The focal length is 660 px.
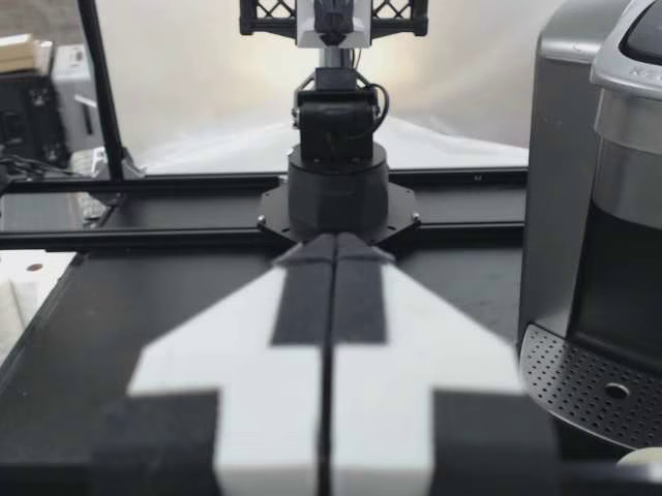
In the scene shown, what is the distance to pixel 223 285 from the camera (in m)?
0.740

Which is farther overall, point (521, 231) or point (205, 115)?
point (205, 115)

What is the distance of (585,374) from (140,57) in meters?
0.819

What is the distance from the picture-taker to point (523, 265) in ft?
1.913

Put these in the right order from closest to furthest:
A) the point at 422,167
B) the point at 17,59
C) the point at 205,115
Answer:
1. the point at 422,167
2. the point at 205,115
3. the point at 17,59

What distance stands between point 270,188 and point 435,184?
240mm

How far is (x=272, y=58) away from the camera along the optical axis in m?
1.080

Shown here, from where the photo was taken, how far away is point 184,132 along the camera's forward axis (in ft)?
3.622

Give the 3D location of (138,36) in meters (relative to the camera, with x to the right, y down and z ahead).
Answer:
(-0.294, -0.343, 1.019)

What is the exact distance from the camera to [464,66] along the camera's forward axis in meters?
1.083

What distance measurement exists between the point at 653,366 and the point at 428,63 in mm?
711

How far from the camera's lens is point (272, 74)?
109.4 centimetres

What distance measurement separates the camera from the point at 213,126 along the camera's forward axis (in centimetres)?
111.0

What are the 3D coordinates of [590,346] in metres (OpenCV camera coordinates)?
(0.227, 0.077, 0.569)

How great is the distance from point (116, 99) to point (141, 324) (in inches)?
20.34

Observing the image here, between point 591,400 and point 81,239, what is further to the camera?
point 81,239

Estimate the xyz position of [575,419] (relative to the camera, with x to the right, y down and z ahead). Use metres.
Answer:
(0.188, 0.123, 0.499)

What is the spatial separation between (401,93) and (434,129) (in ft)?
0.283

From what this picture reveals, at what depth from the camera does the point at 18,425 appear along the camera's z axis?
55.6cm

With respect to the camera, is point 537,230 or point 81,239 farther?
point 81,239

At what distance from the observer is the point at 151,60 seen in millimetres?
1042

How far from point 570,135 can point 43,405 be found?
0.492m

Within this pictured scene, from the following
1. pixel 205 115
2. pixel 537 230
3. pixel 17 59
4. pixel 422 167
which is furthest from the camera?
pixel 17 59
